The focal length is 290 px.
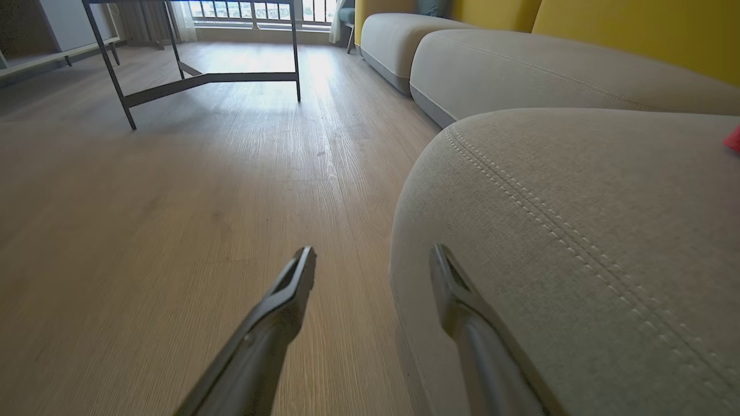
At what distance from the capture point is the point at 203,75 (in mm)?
1240

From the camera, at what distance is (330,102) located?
139.6 cm

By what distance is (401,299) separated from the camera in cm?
33.1

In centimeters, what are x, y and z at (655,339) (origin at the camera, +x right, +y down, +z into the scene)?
(10.9, 5.0, 10.5)

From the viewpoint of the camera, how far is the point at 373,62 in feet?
6.387

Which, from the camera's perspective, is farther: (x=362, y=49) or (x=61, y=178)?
(x=362, y=49)

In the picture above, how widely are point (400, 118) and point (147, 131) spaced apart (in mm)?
982

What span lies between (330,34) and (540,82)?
3.074 meters

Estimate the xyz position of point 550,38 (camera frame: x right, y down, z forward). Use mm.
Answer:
(620, -577, 961)

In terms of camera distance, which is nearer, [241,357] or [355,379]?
[241,357]

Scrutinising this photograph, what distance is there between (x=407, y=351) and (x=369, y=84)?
5.261ft

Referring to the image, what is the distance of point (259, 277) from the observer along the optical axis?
0.529m

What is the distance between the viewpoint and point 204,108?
1246 millimetres

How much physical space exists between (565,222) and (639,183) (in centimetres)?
5.0

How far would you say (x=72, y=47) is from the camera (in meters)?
1.414

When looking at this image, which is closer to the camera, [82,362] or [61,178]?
[82,362]

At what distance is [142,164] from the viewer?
0.840m
